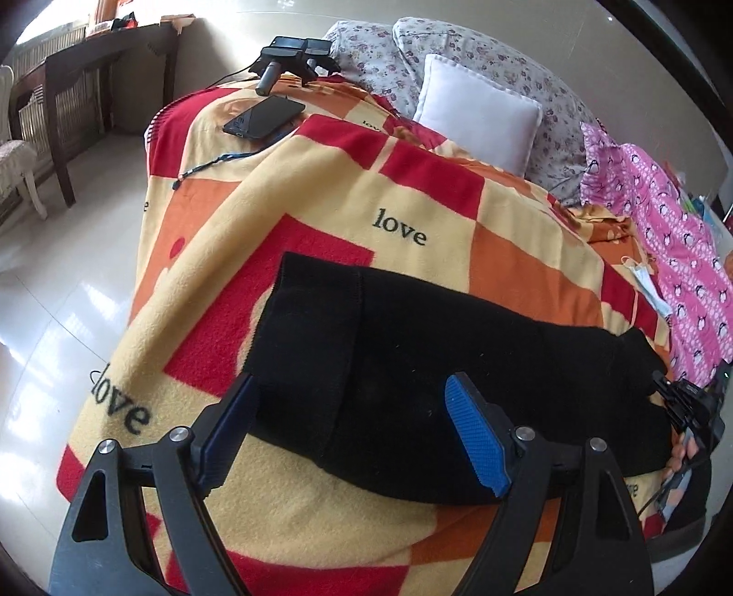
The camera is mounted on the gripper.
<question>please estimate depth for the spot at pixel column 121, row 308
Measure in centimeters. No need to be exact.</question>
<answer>66</answer>
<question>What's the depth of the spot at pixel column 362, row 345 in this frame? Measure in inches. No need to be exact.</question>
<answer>6</answer>
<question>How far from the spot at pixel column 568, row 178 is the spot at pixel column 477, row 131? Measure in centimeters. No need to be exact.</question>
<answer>44</answer>
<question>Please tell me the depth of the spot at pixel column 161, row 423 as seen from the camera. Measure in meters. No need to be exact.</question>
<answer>0.12</answer>
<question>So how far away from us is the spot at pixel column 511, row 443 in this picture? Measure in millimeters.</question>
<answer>67</answer>
